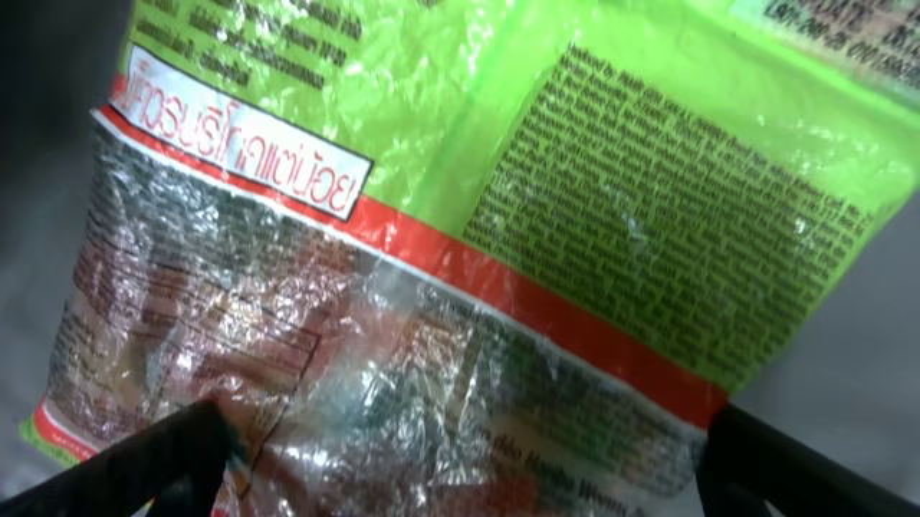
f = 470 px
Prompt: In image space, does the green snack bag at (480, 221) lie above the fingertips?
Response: yes

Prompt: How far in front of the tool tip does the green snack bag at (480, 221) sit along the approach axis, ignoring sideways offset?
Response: 0.8cm

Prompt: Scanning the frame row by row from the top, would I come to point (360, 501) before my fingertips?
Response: no

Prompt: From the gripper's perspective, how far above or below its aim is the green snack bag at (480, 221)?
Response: up by 4.1cm

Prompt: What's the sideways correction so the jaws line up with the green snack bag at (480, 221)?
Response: right by 0.5cm

